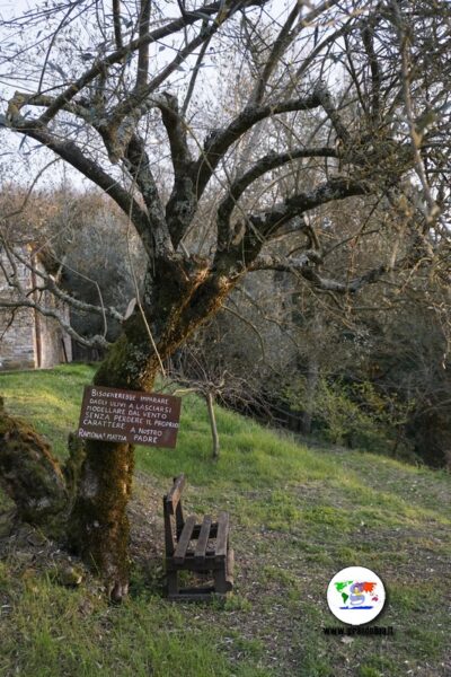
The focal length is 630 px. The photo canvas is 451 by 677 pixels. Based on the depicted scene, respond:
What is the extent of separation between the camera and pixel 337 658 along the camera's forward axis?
3.93 m

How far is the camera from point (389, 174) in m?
3.49

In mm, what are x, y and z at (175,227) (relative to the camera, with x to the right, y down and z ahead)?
(-366, -811, 4586)

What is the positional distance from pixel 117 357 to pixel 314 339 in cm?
812

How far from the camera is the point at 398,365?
16891mm

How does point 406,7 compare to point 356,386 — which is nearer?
point 406,7

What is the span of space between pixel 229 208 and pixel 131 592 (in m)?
2.92

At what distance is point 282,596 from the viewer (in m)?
4.82

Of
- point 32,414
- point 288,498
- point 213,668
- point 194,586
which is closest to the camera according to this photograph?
point 213,668

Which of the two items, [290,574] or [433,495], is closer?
[290,574]

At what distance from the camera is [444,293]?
17.2 ft

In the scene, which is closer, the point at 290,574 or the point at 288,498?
the point at 290,574

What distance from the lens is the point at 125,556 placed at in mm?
4633

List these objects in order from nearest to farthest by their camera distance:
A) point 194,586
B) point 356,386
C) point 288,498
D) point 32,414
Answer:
point 194,586
point 288,498
point 32,414
point 356,386

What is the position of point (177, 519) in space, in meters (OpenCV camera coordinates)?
(-0.44, 1.66, 5.75)

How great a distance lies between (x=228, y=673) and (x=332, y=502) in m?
4.37

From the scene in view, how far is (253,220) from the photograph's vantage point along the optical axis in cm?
459

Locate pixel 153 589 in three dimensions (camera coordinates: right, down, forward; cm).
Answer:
(-54, 190, 475)

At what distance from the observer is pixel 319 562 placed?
18.7 feet

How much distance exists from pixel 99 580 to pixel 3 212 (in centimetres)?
591

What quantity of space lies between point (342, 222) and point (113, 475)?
12.3 feet

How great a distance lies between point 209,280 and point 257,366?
296 inches

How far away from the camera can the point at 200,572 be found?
5109 millimetres
